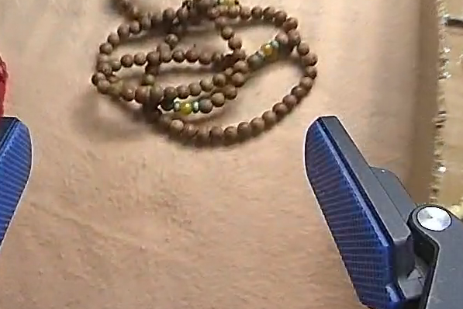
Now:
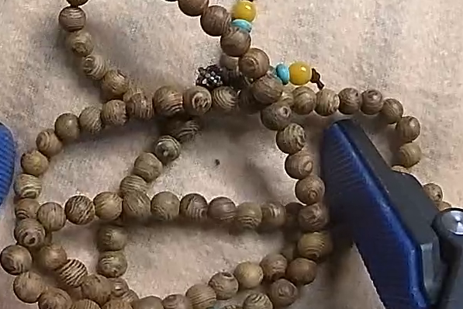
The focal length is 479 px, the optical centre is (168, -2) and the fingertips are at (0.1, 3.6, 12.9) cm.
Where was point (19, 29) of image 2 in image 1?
out of view
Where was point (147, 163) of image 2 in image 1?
[162, 46]
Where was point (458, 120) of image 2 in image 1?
[322, 22]
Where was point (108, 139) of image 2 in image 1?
[142, 38]
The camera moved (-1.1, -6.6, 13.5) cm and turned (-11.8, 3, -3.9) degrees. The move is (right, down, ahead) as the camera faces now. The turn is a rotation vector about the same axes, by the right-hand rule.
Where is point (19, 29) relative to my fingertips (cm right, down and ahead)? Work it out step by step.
Match in image 1: out of view, so can't triangulate
Estimated depth ≈ 12.5 cm
Right of the camera = (x − centre x) × depth / focal length = (19 − 168) × 12.5 / 479 = -3.9 cm
Down from the camera = (y − centre y) × depth / focal length = (29 − (-2)) × 12.5 / 479 = 0.8 cm
Offset = (right, down, depth) − fingertips = (-3.9, 0.8, 12.5) − (0.1, 3.6, 12.9) = (-4.0, -2.8, -0.4) cm
Would the fingertips close on that exact spot? no
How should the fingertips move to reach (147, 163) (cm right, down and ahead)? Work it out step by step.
Match in image 1: (162, 46)
Lens distortion: small
Corrected for the turn = (162, 46) rotated by (11.8, -3, 3.9) degrees = (137, -54)
Parallax in y = -54 − 163 = -217 px
Pixels from centre = -54 − (-2) = -52 px
Depth = (focal length × move down − pixels from centre × move ahead) / parallax = (479 × (-6.6) − (-52) × 13.5) / (-217) = (-3161.4 − (-702)) / (-217) = -2459.4 / (-217) = 11.3 cm
Right of the camera ≈ -0.5 cm
Down from the camera ≈ 4.1 cm
Offset = (right, down, depth) − fingertips = (-0.5, 4.1, 11.3) − (0.1, 3.6, 12.9) = (-0.6, 0.5, -1.6) cm
Would the fingertips close on that exact spot? yes
